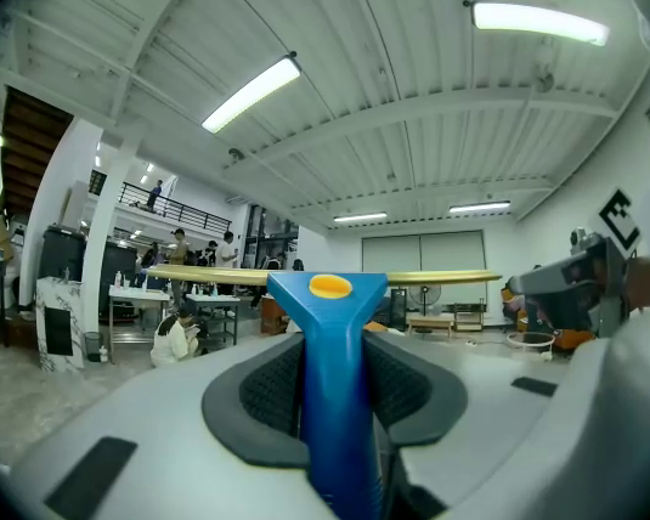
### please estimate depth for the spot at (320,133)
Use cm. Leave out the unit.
176.7

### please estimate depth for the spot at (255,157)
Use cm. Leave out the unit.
215.7

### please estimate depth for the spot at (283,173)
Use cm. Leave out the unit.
288.5

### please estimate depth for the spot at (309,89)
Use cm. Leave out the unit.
133.6

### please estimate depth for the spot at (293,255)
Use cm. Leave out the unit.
594.6

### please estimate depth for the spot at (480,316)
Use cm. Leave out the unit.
367.2

